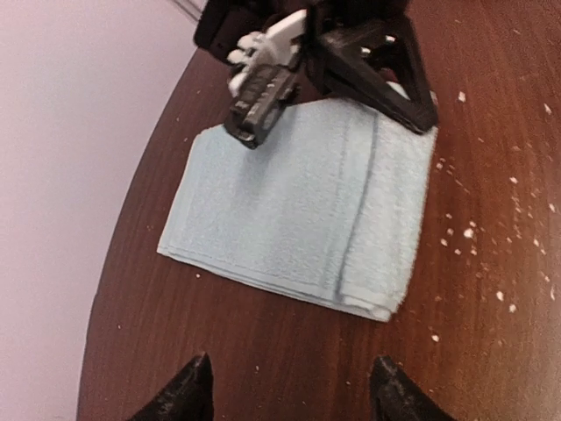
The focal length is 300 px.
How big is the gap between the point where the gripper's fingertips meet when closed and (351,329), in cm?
8.5

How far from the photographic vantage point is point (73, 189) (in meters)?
0.401

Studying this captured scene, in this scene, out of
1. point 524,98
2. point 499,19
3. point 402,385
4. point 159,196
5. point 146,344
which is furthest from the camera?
point 159,196

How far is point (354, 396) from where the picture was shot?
14.9 cm

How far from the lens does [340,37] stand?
0.512ft

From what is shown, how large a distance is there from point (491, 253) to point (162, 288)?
30.3 centimetres

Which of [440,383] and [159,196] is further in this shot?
[159,196]

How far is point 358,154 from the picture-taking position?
19.3 cm

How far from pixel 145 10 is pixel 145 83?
18.2cm

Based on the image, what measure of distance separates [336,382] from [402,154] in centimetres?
14.5

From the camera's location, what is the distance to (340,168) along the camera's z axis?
0.654 ft

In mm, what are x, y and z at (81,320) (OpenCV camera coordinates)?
(-351, 172, 399)

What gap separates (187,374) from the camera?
7.6cm

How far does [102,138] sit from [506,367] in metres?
0.592

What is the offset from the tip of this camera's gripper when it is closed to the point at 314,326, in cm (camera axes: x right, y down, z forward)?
(1.6, 1.6, 8.9)

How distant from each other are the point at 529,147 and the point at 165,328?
34.3cm

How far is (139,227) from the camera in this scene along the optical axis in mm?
387

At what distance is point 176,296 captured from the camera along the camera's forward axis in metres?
0.278

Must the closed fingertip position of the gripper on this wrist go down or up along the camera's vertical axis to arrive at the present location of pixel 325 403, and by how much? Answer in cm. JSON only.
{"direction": "down", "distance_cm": 5.9}

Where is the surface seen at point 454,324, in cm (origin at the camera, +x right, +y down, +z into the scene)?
(8.9, 5.6, 13.4)

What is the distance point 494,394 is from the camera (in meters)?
0.106

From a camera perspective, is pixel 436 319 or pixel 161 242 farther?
pixel 161 242

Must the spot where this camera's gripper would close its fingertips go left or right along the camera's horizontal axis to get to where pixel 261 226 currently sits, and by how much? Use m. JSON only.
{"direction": "left", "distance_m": 0.021}

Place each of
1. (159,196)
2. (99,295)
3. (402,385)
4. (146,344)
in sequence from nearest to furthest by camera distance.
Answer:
(402,385) → (146,344) → (159,196) → (99,295)

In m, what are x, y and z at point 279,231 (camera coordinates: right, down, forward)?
(-0.006, 0.009, 0.212)

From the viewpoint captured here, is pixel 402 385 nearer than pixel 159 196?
Yes

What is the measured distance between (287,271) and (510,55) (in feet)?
0.786
